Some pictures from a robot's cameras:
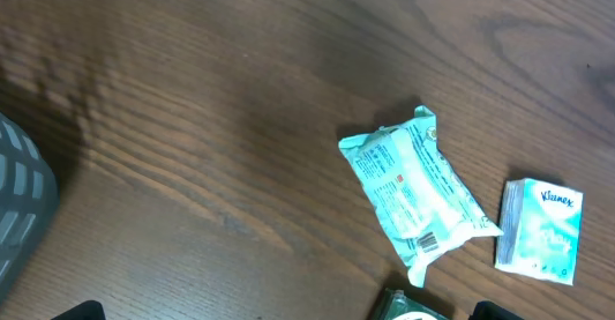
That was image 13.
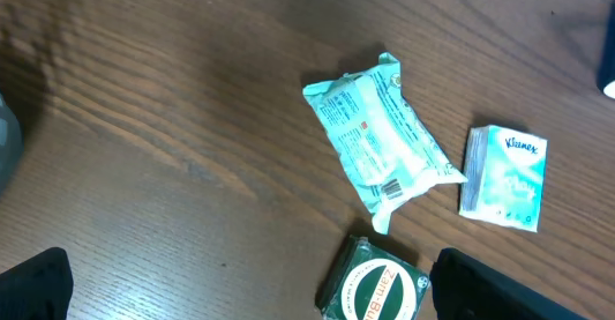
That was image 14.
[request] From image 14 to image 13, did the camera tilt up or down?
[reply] up
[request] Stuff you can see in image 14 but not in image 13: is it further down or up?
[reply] down
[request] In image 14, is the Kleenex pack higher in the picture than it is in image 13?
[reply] yes
